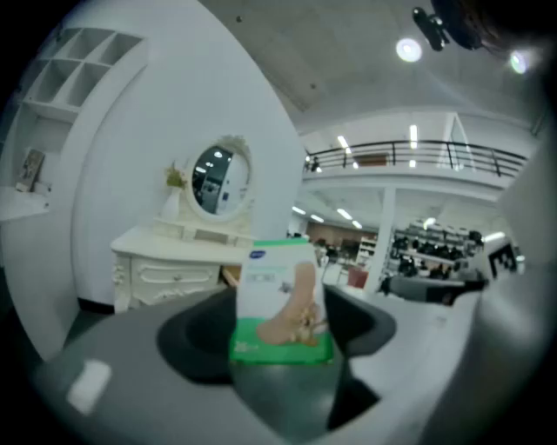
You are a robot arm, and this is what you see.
How far does point (181, 181) lie from the point of view of this shot? Round it. Depth: 64 centimetres.
Is the separation between point (256, 197) and the camera under 80 centimetres? No
Point (354, 140) or point (220, 113), farther from camera? Probably point (354, 140).
